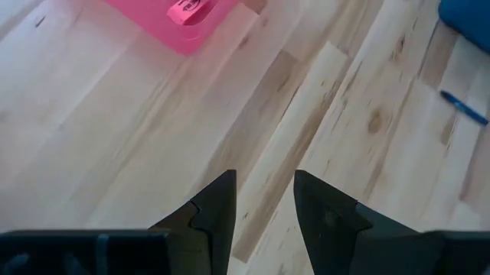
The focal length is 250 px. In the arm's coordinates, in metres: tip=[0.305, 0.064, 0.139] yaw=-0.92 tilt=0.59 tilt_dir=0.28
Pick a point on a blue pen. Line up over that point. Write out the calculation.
Blue pen: at (448, 96)
Where the gripper would land: (221, 186)
Error right in the image ≈ 0.328 m
Error up in the image ≈ 0.129 m
Image right, in the arm's axes = (cos(yaw), sin(yaw)) = (cos(-0.92), sin(-0.92)) = (0.606, -0.796)
Image up, in the arm's axes = (-sin(yaw), cos(yaw)) = (0.796, 0.606)
Move = error right × image right + error up × image up = 0.328 × (0.606, -0.796) + 0.129 × (0.796, 0.606) = (0.301, -0.183) m
Target = tip + move = (0.305, 0.064) + (0.301, -0.183) = (0.606, -0.119) m
Distance to move = √(0.301² + (-0.183)²) = 0.352 m
Already lined up (within 0.02 m)? 0.352 ≥ 0.02, so no
